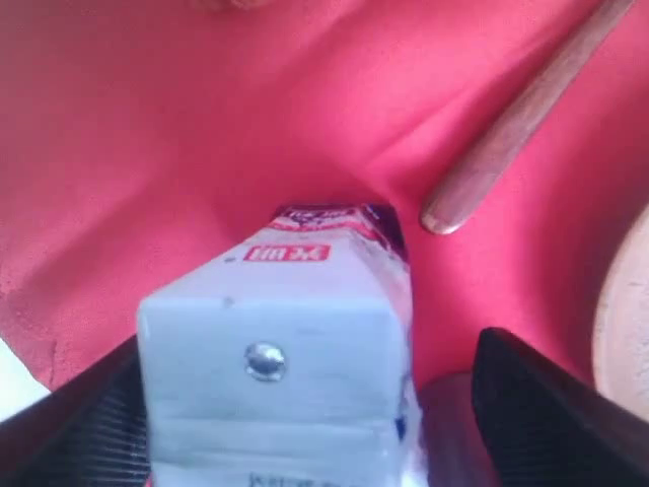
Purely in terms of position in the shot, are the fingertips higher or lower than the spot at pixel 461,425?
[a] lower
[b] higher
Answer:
[b] higher
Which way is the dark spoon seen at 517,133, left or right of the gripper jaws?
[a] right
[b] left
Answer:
[a] right
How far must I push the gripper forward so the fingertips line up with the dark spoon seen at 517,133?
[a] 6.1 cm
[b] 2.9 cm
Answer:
[a] 6.1 cm
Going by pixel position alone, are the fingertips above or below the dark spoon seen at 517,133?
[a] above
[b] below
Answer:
[b] below
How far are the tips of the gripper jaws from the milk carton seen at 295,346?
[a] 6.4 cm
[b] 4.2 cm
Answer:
[b] 4.2 cm
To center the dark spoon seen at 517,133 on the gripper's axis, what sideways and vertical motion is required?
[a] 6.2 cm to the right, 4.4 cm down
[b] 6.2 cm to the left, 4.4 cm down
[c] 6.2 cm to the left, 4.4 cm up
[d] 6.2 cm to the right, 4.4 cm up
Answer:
[d] 6.2 cm to the right, 4.4 cm up
